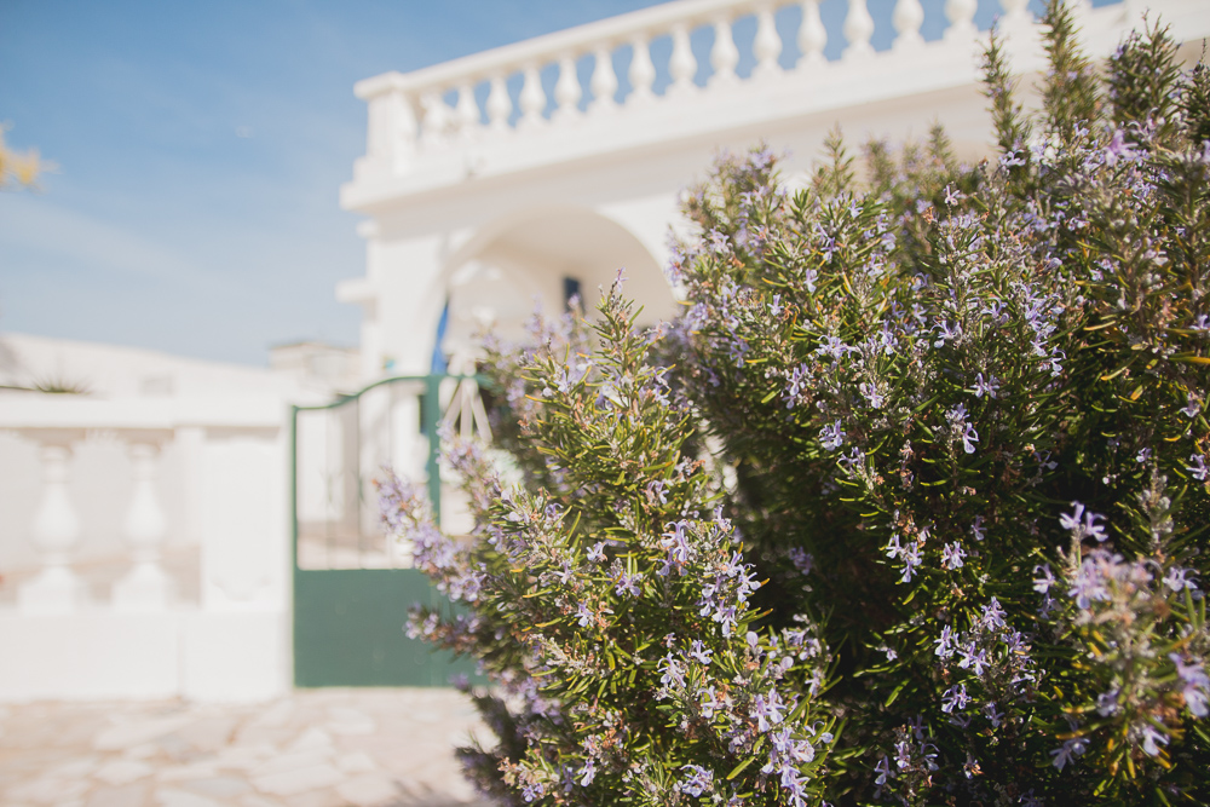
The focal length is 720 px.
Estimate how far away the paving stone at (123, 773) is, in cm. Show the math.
Edges: (94, 775), (152, 767)
Actual size ≈ 29.1 cm
Size in the image = √((152 − 94)² + (775 − 767)²) = 59 px
Depth = focal length × actual size ÷ size in the image = 720 × 29.1 ÷ 59 = 355.1 cm
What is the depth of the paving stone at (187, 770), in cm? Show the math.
Edges: (154, 775), (220, 764)
Actual size ≈ 33.0 cm
Size in the image = √((220 − 154)² + (775 − 764)²) = 67 px
Depth = focal length × actual size ÷ size in the image = 720 × 33.0 ÷ 67 = 354.6 cm
